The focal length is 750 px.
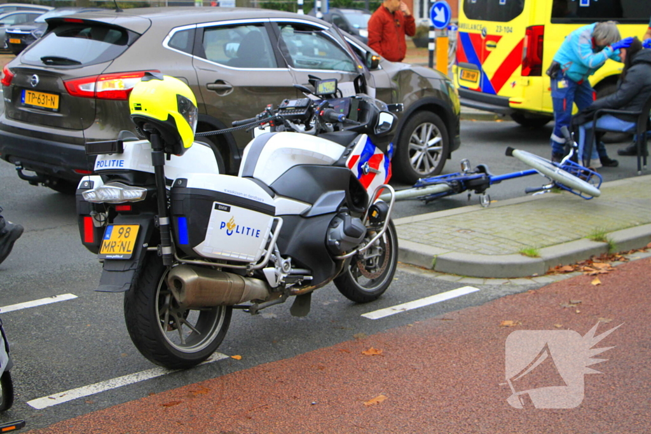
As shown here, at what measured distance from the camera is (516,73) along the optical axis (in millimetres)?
10914

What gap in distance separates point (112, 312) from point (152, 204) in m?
1.48

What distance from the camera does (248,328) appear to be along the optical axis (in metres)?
4.56

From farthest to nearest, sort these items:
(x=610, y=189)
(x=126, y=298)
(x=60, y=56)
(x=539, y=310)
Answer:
(x=610, y=189) > (x=60, y=56) > (x=539, y=310) > (x=126, y=298)

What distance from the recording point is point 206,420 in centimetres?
339

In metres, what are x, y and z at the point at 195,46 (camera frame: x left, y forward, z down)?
(1.20, 6.88, -1.57)

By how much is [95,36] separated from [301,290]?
11.8ft

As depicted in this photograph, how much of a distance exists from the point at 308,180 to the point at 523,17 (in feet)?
24.8

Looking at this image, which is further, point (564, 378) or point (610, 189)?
point (610, 189)

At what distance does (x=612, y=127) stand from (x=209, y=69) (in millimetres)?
4732

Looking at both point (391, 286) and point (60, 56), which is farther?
point (60, 56)

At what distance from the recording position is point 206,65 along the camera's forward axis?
6867 millimetres

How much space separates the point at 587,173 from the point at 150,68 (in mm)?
4602

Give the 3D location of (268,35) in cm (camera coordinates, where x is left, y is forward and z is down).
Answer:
(56, 738, -180)

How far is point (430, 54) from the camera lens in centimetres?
1788

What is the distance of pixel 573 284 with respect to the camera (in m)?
5.40

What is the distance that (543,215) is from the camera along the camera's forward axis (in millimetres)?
6887

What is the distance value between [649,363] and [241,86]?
438 centimetres

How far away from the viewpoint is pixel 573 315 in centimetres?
477

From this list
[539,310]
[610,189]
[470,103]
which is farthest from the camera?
[470,103]

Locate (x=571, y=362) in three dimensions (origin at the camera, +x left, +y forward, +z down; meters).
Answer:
(-1.33, 4.04, 0.79)

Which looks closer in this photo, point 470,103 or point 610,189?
point 610,189

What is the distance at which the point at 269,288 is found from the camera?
4.06 meters
